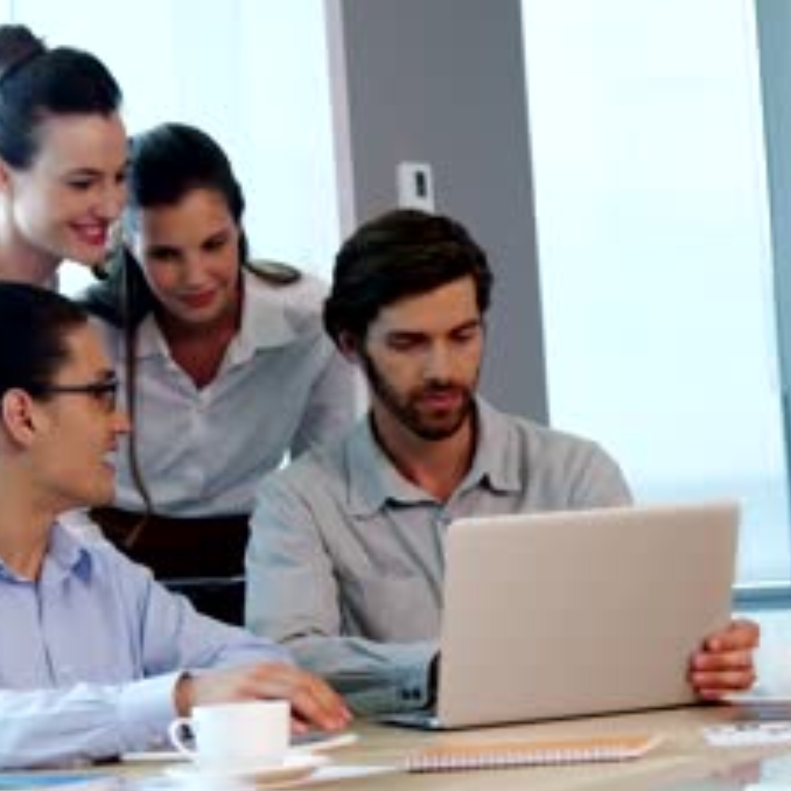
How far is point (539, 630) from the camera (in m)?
2.615
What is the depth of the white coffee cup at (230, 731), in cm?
216.4
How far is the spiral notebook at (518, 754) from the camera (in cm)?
226.2
